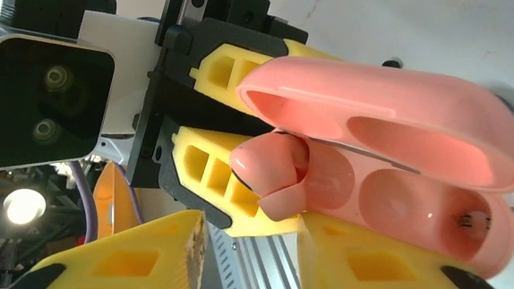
Imagine arms parked at each side of the frame. Which arm, right or left, would need to stretch less to reach the pink charging case at (410, 155)? Answer in JSON. Answer: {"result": "right"}
If this photo were printed on thin paper, held up to a light and viewed from the back, on which side would the pink charging case at (410, 155) be: left or right? Answer in JSON. Answer: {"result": "left"}
